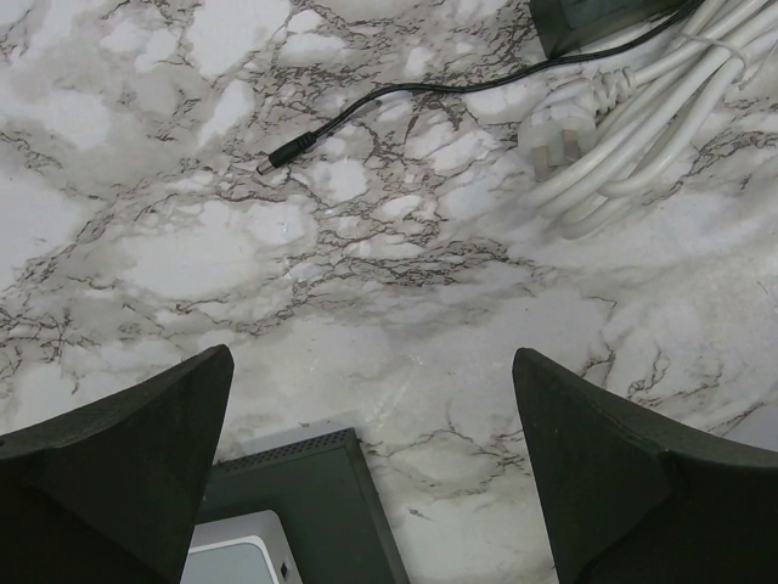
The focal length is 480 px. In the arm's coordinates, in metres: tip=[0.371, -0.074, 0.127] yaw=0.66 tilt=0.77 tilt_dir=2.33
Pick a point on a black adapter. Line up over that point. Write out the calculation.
Black adapter: at (568, 24)
Where the gripper would land: (400, 309)
Offset right in the picture ≈ 0.071 m
Offset up in the picture ≈ 0.123 m
Picture right, in the arm's axes = (cos(yaw), sin(yaw)) = (cos(0.66), sin(0.66)) = (0.790, 0.613)
Picture up, in the arm's axes = (-sin(yaw), cos(yaw)) = (-0.613, 0.790)
Move = offset right * picture right + offset up * picture up = 0.071 * (0.790, 0.613) + 0.123 * (-0.613, 0.790) = (-0.019, 0.141) m
Target = tip + move = (0.371, -0.074) + (-0.019, 0.141) = (0.352, 0.067) m
Length of the move = sqrt((-0.019)^2 + 0.141^2) = 0.142 m
Lined up before moving (within 0.02 m)? 0.142 >= 0.02, so no
